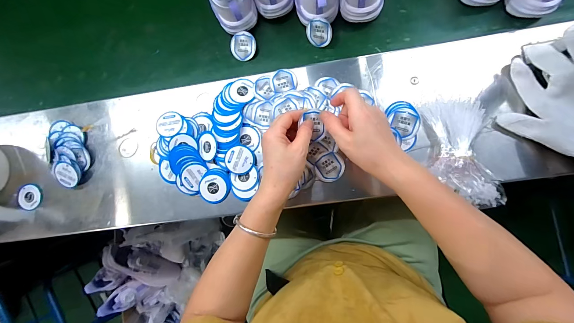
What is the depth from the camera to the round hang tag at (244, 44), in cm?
48.0
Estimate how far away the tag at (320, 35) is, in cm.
45.7
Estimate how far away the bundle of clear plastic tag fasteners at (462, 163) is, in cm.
39.7
